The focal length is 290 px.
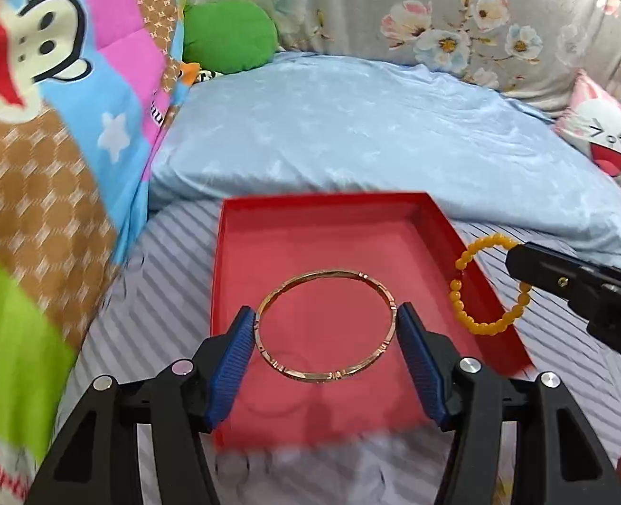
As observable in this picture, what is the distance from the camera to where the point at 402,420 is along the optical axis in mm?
196

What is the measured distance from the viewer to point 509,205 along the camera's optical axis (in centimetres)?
36.4

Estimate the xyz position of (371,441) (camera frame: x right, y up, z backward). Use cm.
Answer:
(4.4, -14.5, -18.5)

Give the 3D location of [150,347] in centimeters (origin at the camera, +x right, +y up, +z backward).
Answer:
(-14.4, -8.6, -22.4)

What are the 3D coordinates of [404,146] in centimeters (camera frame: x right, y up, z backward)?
(15.5, 17.6, -44.4)

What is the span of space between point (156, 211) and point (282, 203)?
7.92 inches

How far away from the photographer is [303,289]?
0.283 m

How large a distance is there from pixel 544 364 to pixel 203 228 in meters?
0.419

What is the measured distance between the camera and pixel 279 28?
0.803 meters

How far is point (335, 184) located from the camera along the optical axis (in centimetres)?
35.8

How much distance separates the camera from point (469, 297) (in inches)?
10.20

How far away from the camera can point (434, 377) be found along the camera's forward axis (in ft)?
0.244

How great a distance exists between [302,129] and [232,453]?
44.7 cm

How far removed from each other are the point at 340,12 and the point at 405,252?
2.986ft

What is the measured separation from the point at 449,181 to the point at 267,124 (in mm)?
308

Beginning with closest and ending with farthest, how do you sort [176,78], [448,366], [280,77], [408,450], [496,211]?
1. [448,366]
2. [408,450]
3. [496,211]
4. [176,78]
5. [280,77]

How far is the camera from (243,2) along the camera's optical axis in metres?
0.686

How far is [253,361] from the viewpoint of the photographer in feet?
0.749

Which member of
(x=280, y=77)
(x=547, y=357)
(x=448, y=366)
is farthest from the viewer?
(x=280, y=77)

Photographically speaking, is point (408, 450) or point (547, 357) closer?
point (408, 450)

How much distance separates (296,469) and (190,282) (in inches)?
7.88

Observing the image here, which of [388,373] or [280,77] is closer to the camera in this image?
[388,373]

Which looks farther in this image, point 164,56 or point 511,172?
point 511,172
